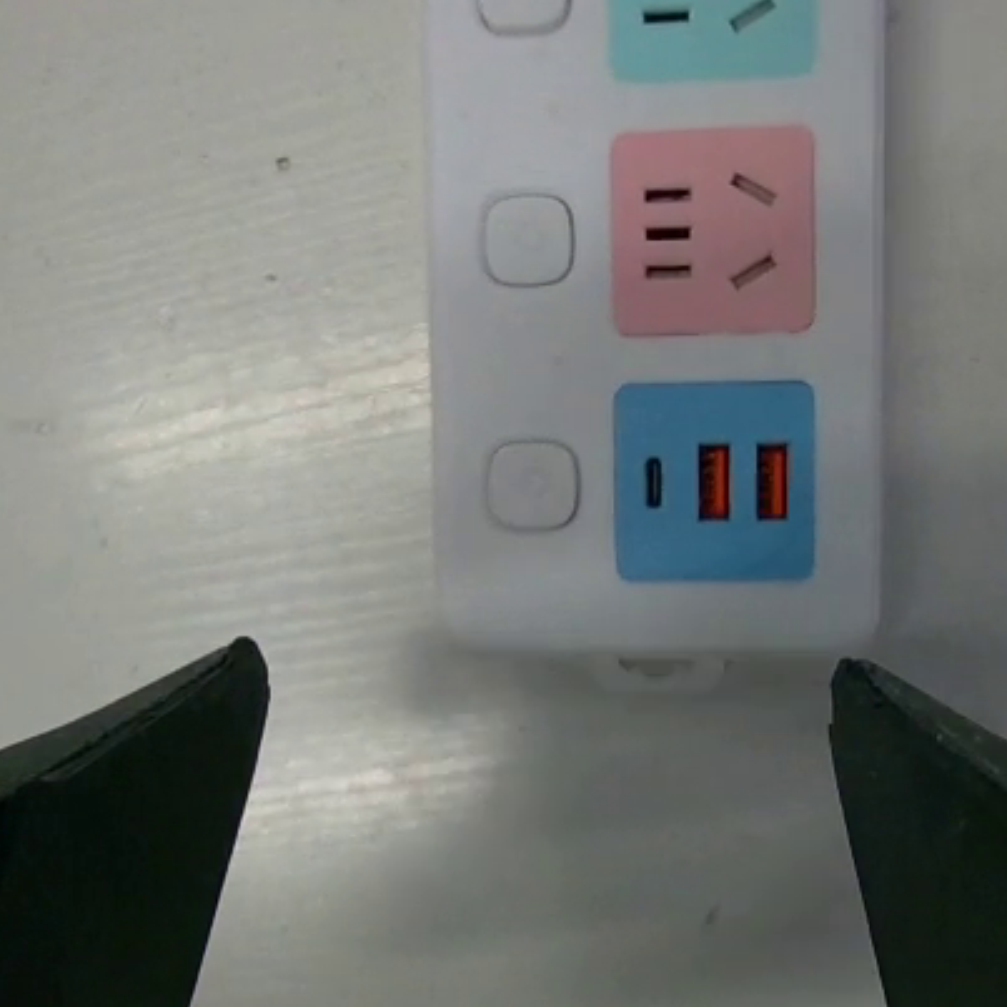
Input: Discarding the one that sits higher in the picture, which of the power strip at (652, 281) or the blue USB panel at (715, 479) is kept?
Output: the blue USB panel
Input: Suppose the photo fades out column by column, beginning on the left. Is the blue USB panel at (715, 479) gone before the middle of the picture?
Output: no
